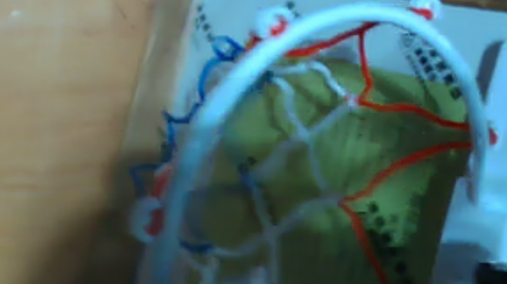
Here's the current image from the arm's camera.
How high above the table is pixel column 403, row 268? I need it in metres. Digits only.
0.193
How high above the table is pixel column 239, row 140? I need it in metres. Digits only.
0.089
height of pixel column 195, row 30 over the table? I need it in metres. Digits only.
0.033
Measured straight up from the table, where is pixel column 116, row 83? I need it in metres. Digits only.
0.000
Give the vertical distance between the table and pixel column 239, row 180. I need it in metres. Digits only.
0.094
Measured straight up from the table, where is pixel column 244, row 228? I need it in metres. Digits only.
0.103
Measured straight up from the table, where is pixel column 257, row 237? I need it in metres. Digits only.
0.114
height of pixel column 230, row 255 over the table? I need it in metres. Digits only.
0.098
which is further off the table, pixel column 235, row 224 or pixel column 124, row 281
pixel column 235, row 224
